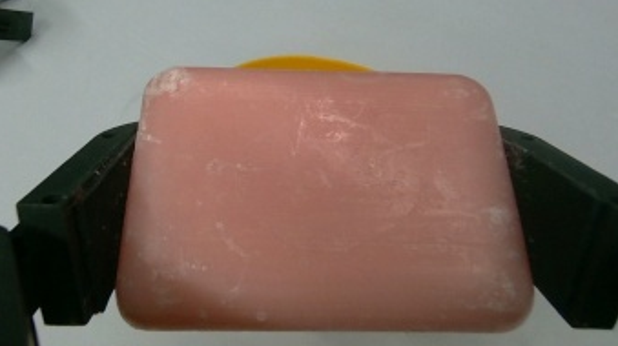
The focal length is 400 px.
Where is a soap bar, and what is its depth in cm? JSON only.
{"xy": [323, 210], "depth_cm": 7.3}
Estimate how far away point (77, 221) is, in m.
0.065
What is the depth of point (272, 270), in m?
0.069
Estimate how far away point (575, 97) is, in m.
0.218
